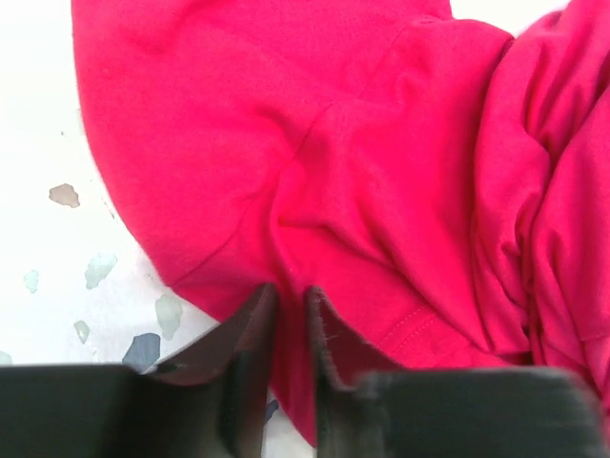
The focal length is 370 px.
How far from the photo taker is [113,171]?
0.137m

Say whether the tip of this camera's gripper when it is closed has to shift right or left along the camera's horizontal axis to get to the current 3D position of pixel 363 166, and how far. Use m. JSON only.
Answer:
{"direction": "right", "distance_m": 0.029}

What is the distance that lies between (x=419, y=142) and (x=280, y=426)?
0.428 ft

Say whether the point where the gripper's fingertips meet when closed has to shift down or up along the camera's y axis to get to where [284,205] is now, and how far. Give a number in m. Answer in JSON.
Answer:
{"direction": "up", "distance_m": 0.035}

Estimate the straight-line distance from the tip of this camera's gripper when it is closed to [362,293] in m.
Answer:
0.029

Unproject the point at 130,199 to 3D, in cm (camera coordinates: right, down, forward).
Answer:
(-6.7, -1.2, 13.7)

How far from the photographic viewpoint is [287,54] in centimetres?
15.0

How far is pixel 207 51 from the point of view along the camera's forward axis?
141 mm

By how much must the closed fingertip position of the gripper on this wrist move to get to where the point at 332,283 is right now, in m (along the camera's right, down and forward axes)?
(0.017, -0.004, 0.001)

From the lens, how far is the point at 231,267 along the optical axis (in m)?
0.141

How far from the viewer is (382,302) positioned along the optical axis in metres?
0.151

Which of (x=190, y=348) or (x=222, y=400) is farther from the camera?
(x=190, y=348)

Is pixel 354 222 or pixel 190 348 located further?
pixel 354 222

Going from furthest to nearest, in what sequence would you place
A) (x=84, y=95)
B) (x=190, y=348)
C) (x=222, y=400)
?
1. (x=84, y=95)
2. (x=190, y=348)
3. (x=222, y=400)

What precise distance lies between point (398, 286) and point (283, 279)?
0.157ft

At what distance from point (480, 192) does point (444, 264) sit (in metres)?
0.032

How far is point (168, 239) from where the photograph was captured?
138 mm

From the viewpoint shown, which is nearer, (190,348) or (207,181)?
(190,348)

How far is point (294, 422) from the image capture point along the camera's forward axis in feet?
0.477

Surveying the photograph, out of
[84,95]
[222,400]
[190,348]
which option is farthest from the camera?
[84,95]

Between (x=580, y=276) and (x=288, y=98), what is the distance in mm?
125

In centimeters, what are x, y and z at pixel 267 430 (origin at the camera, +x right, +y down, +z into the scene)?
(-1.8, 8.0, 14.9)

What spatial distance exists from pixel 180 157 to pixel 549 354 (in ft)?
0.519

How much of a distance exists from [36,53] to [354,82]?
122mm

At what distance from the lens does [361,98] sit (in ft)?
0.505

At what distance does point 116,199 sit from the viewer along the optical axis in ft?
0.452

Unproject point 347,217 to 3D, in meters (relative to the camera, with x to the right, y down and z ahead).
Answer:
(0.014, -0.006, 0.142)
